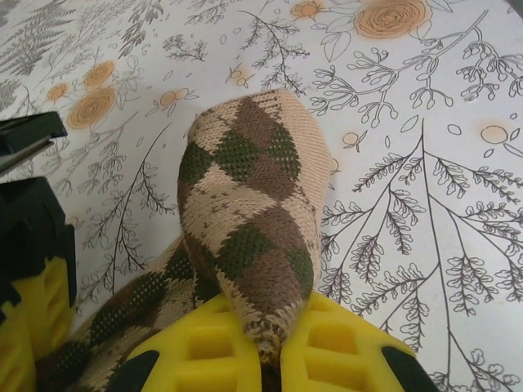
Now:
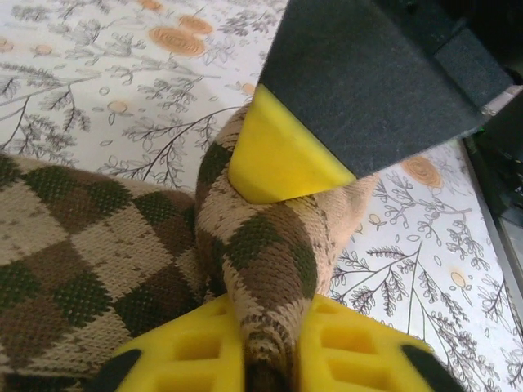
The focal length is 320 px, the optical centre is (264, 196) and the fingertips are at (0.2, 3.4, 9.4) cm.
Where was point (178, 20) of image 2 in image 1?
[84, 84]
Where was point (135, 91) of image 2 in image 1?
[77, 196]
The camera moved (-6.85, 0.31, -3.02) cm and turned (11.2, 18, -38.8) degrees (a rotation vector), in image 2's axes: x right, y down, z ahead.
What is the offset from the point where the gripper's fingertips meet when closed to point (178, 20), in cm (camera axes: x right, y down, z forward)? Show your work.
Match in image 1: (84, 84)
Lens distortion: small
With the camera's turn undone = (84, 84) rotated by (-11.2, -18, 38.8) degrees = (68, 1)
Parallax in x = 68 - 178 = -110 px
Pixels from centre = 68 - 264 = -196 px
Depth = (focal length * move right - pixels from centre * move ahead) / parallax = (320 * (-6.85) - (-196) * (-3.02)) / (-110) = (-2192 - 591.92) / (-110) = -2783.92 / (-110) = 25.3 cm
Right of the camera ≈ -6.9 cm
Down from the camera ≈ -14.2 cm
From the fingertips = (right, down, depth) - fingertips = (-6.9, -14.2, 25.3) - (0.2, 3.4, 9.4) = (-7.1, -17.6, 15.9) cm
If I closed now, would that point be between the fingertips? no
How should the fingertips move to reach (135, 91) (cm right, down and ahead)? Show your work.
Match in image 1: (77, 196)
Lens distortion: small
With the camera's turn undone = (77, 196) rotated by (-11.2, -18, 38.8) degrees = (-44, 77)
Parallax in x = -44 - 135 = -179 px
Pixels from centre = -44 - 264 = -308 px
Depth = (focal length * move right - pixels from centre * move ahead) / parallax = (320 * (-6.85) - (-308) * (-3.02)) / (-179) = (-2192 - 930.16) / (-179) = -3122.16 / (-179) = 17.4 cm
Right of the camera = (x - centre x) * depth / focal length = (135 - 264) * 17.4 / 320 = -7.0 cm
Down from the camera = (y - centre y) * depth / focal length = (91 - 196) * 17.4 / 320 = -5.7 cm
From the fingertips = (right, down, depth) - fingertips = (-7.0, -5.7, 17.4) - (0.2, 3.4, 9.4) = (-7.2, -9.1, 8.0) cm
If I closed now, would that point be between the fingertips? no
